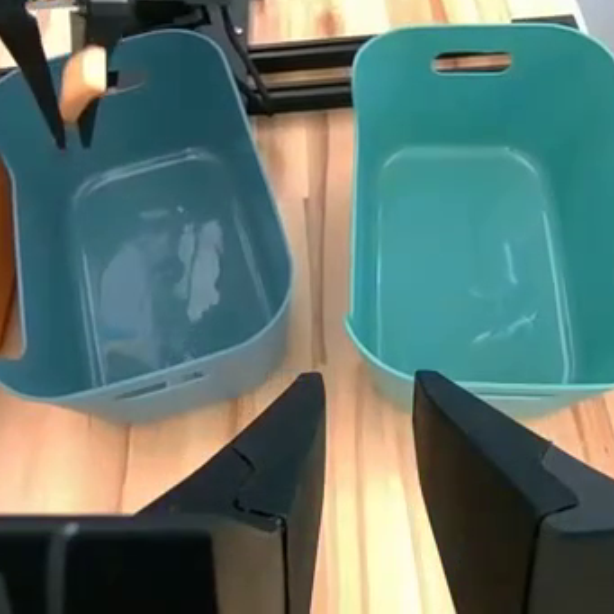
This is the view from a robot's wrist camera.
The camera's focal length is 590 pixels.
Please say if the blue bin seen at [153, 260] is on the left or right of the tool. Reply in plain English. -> The blue bin seen at [153, 260] lies to the gripper's left.
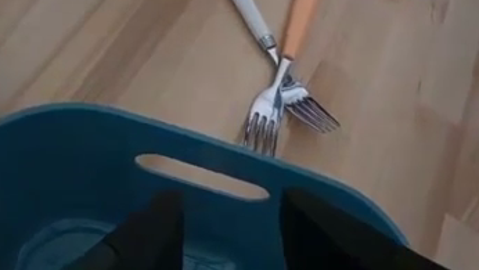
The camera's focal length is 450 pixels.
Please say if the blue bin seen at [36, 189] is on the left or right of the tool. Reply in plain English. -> The blue bin seen at [36, 189] lies to the gripper's left.
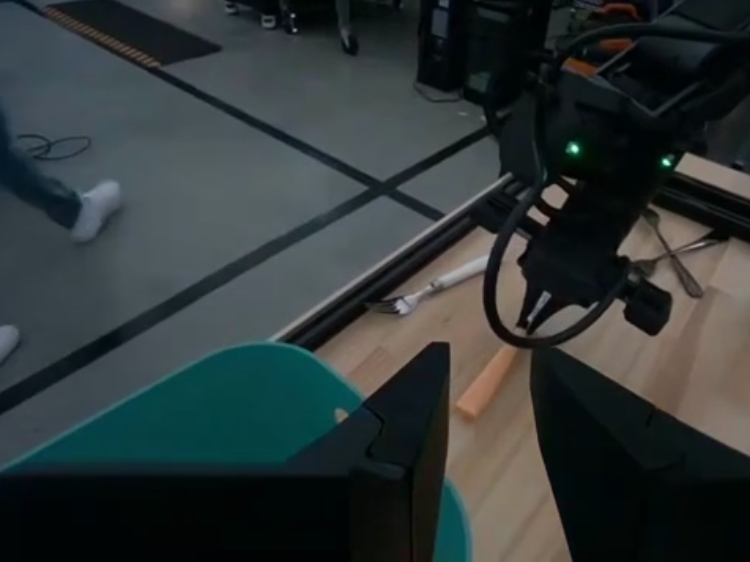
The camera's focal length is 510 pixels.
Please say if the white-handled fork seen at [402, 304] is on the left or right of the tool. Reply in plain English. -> The white-handled fork seen at [402, 304] lies to the gripper's left.
